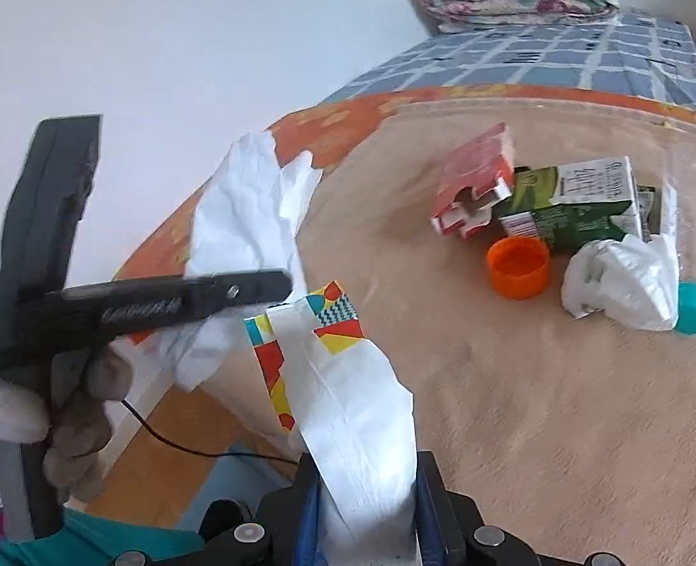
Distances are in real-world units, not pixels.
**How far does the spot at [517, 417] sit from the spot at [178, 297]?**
Roughly 196 millimetres in a straight line.

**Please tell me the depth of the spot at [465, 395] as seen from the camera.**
Estimated at 236 millimetres.

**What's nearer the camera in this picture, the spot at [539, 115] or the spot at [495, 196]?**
Pretty sure it's the spot at [495, 196].

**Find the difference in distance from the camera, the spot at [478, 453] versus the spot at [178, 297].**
Depth difference is 51 millimetres.

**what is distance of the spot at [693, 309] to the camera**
About 169 millimetres from the camera.

